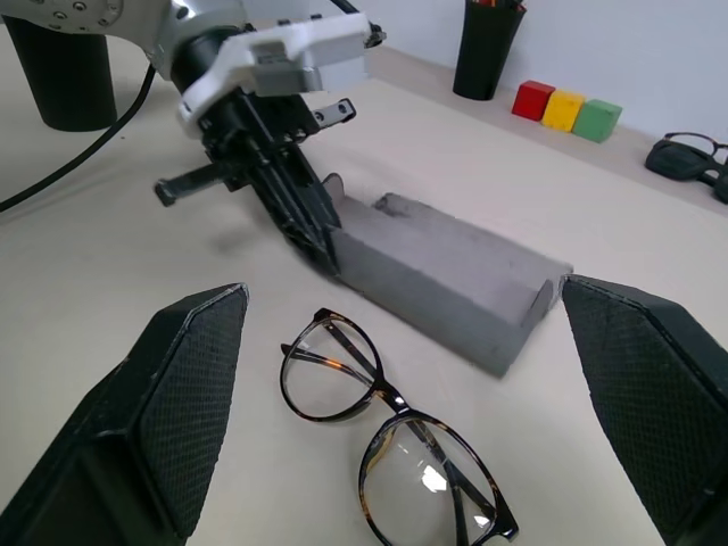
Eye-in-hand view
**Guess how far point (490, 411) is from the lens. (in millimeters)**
about 200mm

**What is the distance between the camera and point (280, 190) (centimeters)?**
about 25.6cm

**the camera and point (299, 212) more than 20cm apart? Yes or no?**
yes

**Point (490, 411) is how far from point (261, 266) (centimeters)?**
about 14.6cm

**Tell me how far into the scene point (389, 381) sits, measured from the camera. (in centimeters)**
about 20.8cm

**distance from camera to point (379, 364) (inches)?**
about 8.5in

